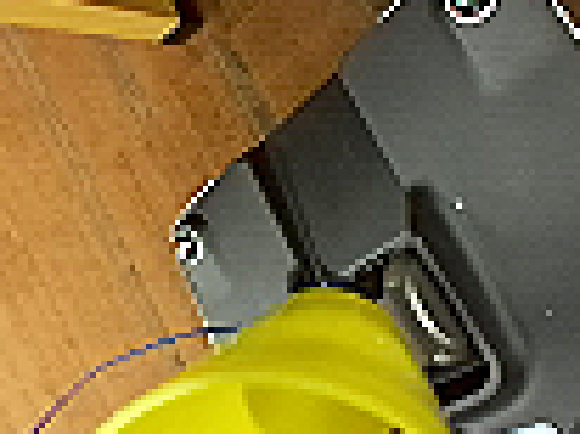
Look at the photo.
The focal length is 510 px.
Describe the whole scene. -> A blurry close-up looks down at a wooden surface with a dark grey plastic object on it. A bright yellow rounded object fills part of the bottom edge, with a thin bluish curved line to its left. A yellowish wooden-looking piece shows in the top left corner.
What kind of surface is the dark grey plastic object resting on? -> A wooden surface
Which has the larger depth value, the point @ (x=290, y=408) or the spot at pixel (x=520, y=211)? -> The spot at pixel (x=520, y=211).
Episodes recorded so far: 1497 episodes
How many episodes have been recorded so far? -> So far, 1497 episodes have been recorded.
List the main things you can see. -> Dark grey plastic object, yellow rounded object, wooden surface, thin bluish curved line, yellowish piece in the corner
